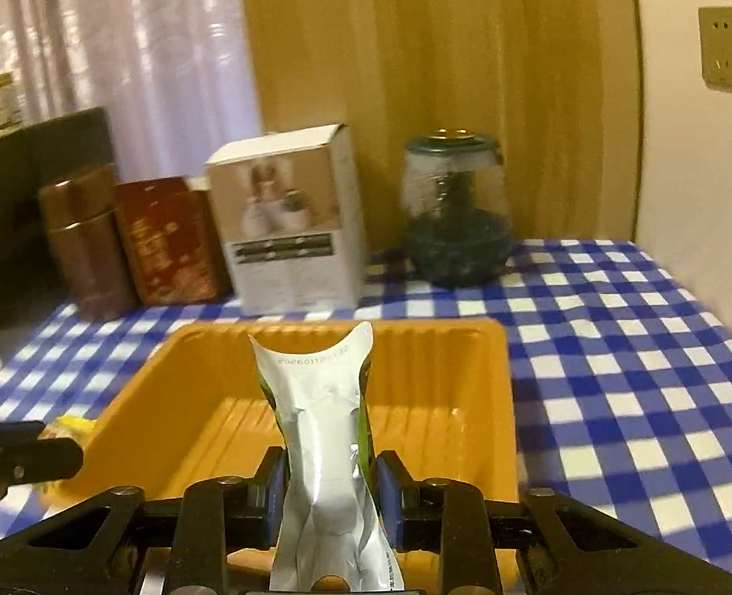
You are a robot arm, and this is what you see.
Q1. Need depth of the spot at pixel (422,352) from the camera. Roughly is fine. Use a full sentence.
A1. Measured from the camera, the spot at pixel (422,352) is 35 cm away.

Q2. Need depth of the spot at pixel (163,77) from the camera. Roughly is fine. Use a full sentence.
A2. Measured from the camera, the spot at pixel (163,77) is 129 cm away.

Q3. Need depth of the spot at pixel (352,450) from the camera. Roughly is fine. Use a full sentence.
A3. Measured from the camera, the spot at pixel (352,450) is 13 cm away.

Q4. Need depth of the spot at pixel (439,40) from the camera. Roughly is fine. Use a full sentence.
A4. Measured from the camera, the spot at pixel (439,40) is 51 cm away.

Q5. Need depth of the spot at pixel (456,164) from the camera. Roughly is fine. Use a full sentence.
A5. Measured from the camera, the spot at pixel (456,164) is 47 cm away.

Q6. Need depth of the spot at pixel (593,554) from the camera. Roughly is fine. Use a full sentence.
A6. Measured from the camera, the spot at pixel (593,554) is 6 cm away.

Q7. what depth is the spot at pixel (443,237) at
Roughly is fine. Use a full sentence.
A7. The estimated depth of the spot at pixel (443,237) from the camera is 50 cm.

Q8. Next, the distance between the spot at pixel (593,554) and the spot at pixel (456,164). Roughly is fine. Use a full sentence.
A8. The estimated distance from the spot at pixel (456,164) to the spot at pixel (593,554) is 45 cm.

